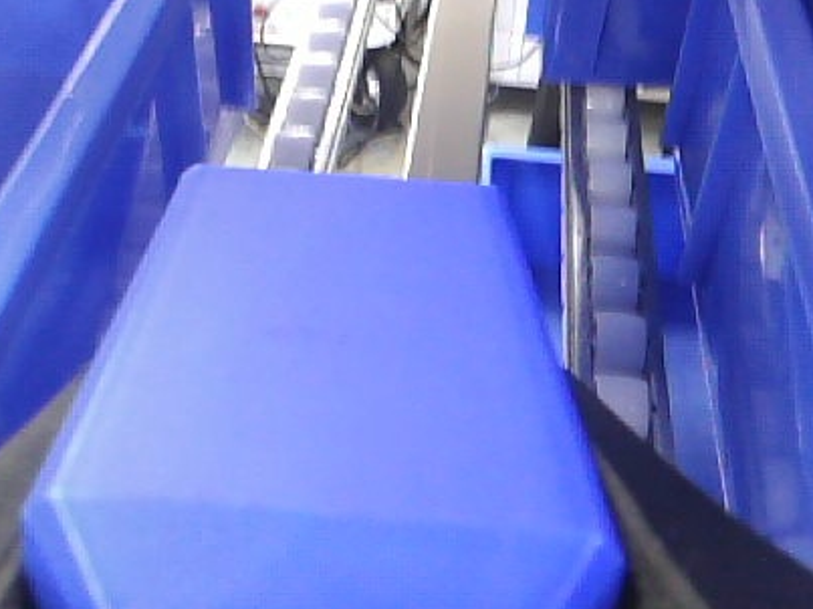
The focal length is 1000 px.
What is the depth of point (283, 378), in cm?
8.8
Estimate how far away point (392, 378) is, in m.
0.089
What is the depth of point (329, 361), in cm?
9.0
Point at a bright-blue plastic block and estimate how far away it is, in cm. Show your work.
Position in the image: (321, 424)
Edges: (59, 436), (584, 436)
Size in pixels = 584 - 59 = 525 px
Physical size ≈ 4.4 cm
Distance = focal length · physical size / size in pixels = 1000 · 4.4 / 525 = 8.4 cm
